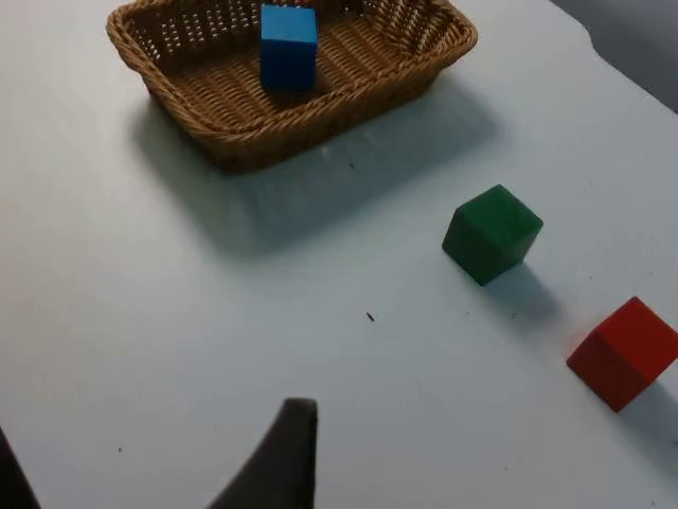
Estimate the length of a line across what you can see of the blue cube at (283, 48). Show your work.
Actual size ≈ 5.0 cm
Edge pixels: (260, 48), (317, 48)
Apparent size = 317 − 260 = 57 px
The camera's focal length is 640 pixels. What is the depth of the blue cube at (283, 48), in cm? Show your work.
Distance from the camera = focal length × actual size / apparent size = 640 × 5.0 / 57 = 56.1 cm
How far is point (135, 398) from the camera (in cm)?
43.3
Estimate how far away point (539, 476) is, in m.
0.434
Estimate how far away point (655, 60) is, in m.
0.744
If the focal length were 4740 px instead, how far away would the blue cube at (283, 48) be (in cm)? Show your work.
Distance from the camera = focal length × actual size / apparent size = 4740 × 5.0 / 57 = 415.8 cm
